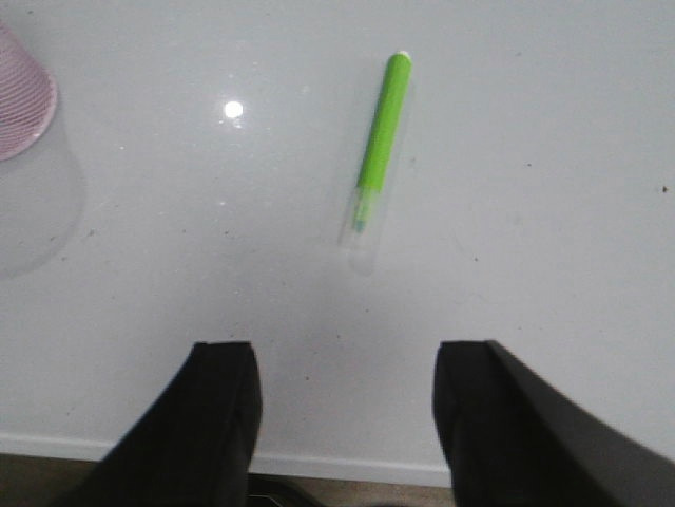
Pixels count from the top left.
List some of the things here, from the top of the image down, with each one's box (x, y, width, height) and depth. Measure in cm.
1. pink mesh cup: [0, 21, 57, 140]; 31.9 cm
2. green pen: [351, 52, 60, 182]; 32.7 cm

